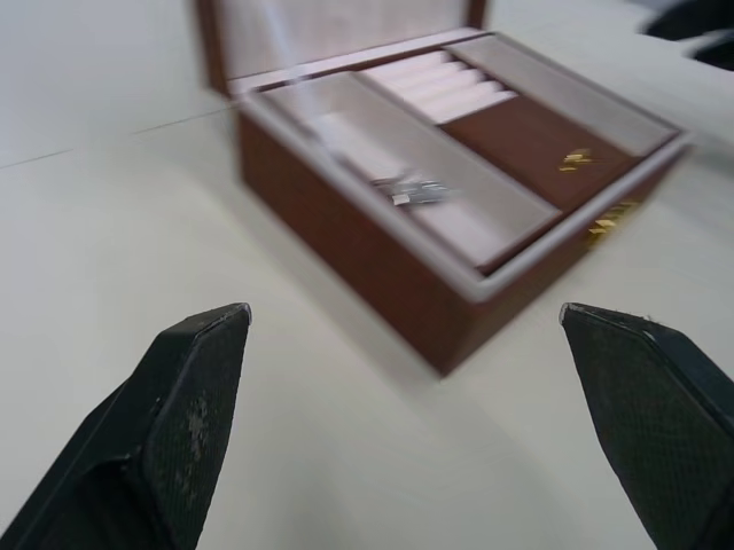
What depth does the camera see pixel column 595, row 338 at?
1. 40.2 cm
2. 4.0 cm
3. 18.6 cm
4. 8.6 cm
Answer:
4
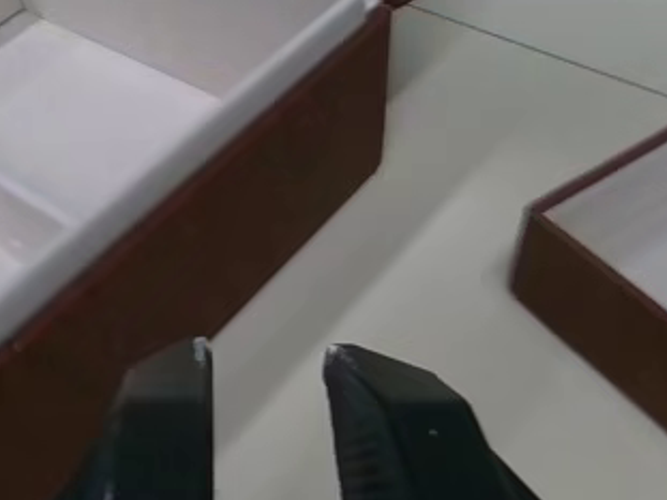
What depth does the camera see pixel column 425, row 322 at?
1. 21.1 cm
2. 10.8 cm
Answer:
1
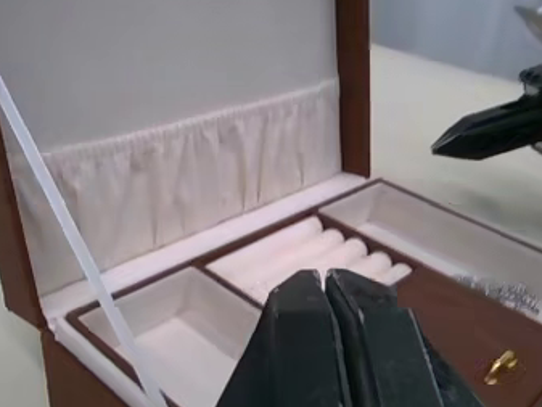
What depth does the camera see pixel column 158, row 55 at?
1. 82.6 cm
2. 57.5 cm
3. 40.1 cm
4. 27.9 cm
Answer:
4
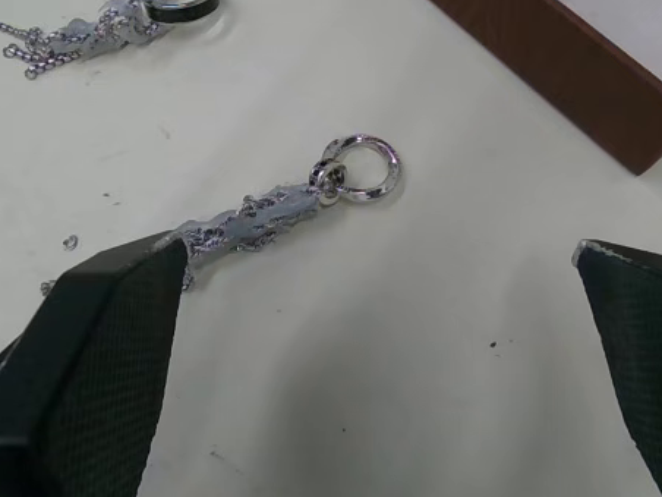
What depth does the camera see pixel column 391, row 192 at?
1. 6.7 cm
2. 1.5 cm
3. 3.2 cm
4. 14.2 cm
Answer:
4
